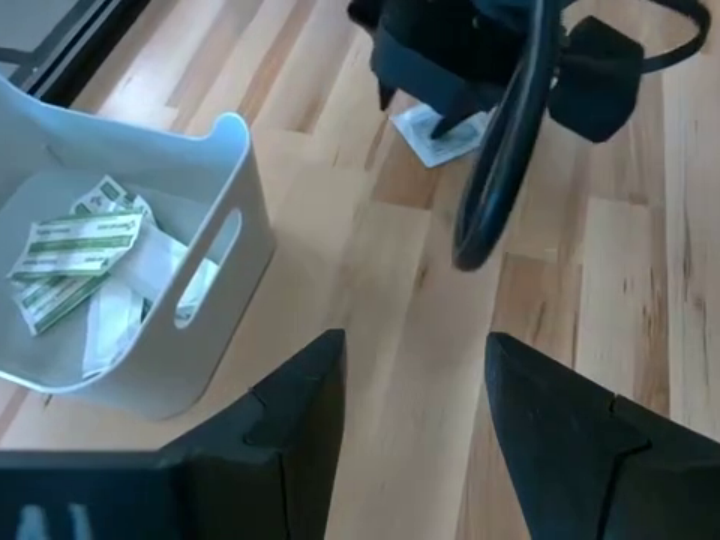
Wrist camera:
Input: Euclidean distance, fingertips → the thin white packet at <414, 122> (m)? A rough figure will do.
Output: About 0.25 metres.
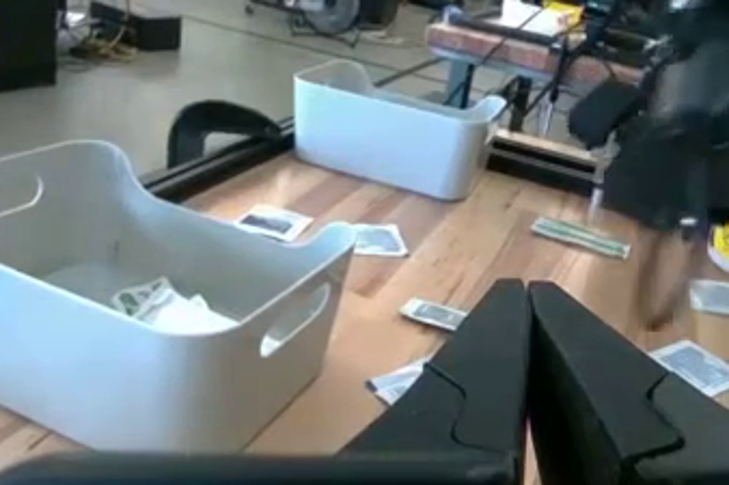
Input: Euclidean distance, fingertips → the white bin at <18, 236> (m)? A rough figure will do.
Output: About 0.38 metres.
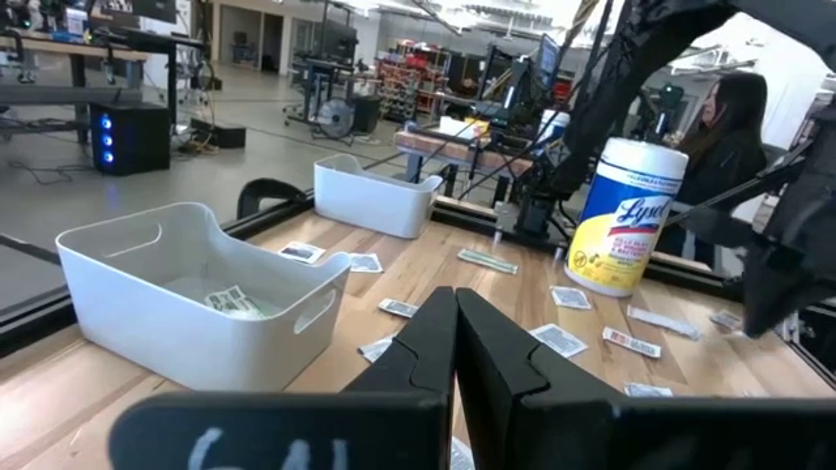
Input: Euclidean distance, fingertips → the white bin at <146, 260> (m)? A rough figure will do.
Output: About 0.38 metres.
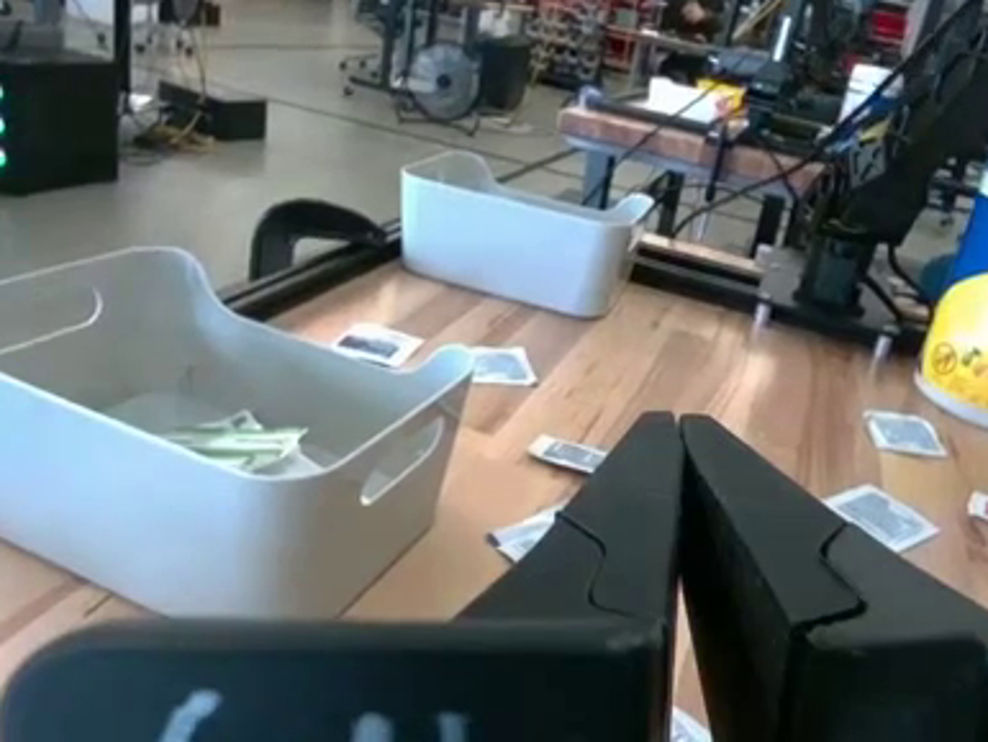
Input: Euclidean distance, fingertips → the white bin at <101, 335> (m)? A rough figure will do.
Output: About 0.39 metres.
